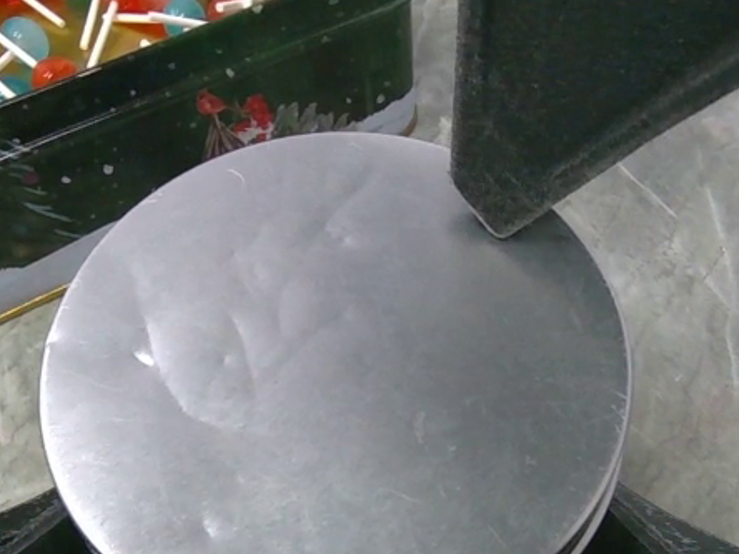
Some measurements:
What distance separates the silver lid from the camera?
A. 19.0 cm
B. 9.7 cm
B. 9.7 cm
